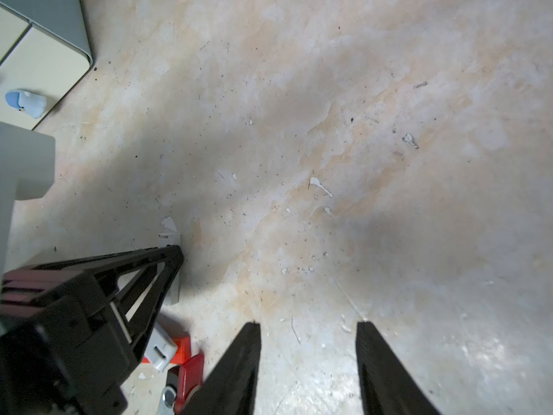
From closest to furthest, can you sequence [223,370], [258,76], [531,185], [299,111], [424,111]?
[223,370] → [531,185] → [424,111] → [299,111] → [258,76]

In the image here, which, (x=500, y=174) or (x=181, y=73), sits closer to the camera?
(x=500, y=174)

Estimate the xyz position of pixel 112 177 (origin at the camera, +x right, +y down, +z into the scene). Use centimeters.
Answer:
(-17.4, -3.0, 26.3)

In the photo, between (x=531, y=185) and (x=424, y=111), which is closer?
(x=531, y=185)

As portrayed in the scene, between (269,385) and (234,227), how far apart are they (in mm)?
106

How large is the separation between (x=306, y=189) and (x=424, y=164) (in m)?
0.076

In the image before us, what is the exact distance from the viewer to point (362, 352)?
84 millimetres

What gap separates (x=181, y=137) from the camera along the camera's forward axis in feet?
0.740

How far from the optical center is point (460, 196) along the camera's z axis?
0.123m

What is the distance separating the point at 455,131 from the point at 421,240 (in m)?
0.063

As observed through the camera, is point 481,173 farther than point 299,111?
No

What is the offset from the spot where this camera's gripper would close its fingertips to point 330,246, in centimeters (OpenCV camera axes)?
(2.8, -2.5, 5.8)

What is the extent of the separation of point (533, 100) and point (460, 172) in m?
0.049

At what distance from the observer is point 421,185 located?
13.3 cm

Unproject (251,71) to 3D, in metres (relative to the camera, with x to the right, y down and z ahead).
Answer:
(-0.020, -0.108, 0.198)

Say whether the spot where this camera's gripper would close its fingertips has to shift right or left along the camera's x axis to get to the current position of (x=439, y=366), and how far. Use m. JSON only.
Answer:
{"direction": "right", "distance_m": 0.080}

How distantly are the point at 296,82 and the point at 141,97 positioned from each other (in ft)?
0.579

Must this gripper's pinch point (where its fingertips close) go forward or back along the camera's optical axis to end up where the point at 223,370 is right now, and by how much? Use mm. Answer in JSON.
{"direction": "back", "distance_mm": 25}

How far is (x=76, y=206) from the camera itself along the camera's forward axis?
0.286 m

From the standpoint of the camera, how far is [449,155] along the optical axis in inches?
5.03

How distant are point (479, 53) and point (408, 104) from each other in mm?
46

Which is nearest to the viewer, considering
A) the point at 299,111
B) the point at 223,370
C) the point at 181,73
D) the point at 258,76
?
the point at 223,370

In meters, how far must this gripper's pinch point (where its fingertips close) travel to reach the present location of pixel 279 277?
0.072

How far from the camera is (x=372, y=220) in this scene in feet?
0.469

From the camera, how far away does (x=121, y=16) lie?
0.289 metres

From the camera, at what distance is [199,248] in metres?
0.202

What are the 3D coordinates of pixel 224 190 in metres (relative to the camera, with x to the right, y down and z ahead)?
(-0.041, -0.013, 0.196)
